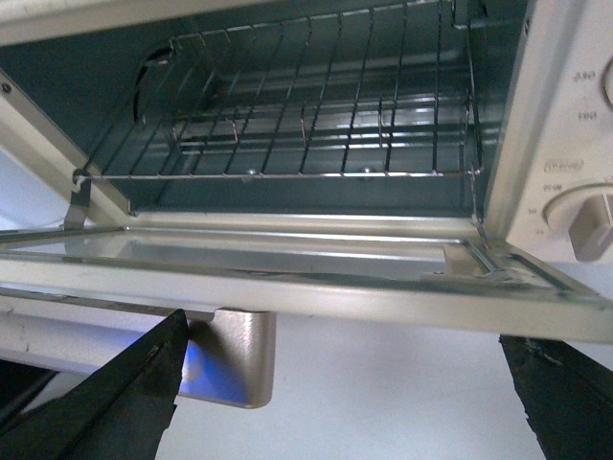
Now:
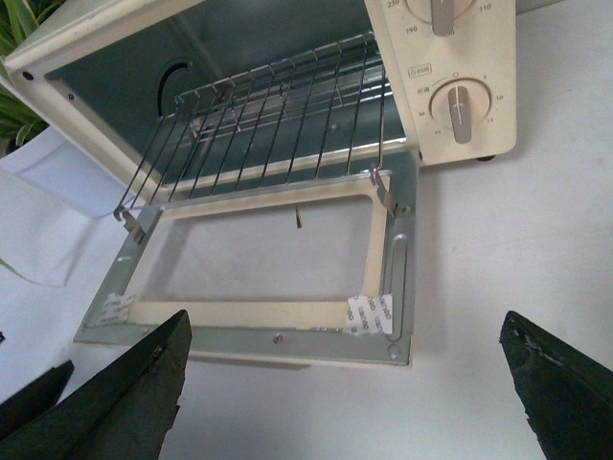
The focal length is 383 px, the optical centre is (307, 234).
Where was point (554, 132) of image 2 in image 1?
out of view
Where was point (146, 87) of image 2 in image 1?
[115, 79]
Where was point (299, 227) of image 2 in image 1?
hidden
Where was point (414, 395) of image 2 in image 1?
out of view
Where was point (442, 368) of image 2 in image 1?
out of view
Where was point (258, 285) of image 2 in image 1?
hidden
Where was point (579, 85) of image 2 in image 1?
out of view
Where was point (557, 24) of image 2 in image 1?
out of view
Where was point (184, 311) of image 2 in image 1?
on the gripper
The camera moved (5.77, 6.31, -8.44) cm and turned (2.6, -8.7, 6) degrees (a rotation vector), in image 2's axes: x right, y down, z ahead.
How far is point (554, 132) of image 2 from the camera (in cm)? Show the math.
In image 1: out of view, so can't triangulate
Depth ≈ 29.3 cm
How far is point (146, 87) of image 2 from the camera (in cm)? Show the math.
In image 1: (115, 79)
Lens distortion: small
With the camera's turn undone = (115, 79) rotated by (-2.6, 8.7, -6) degrees = (173, 124)
Parallax in y = 124 − 87 = 37 px
Pixels from centre = 124 − 234 = -110 px
Depth = (focal length × move down − pixels from centre × move ahead) / parallax = (383 × 6.31 − (-110) × (-8.44)) / 37 = (2416.73 − 928.4) / 37 = 1488.33 / 37 = 40.2 cm
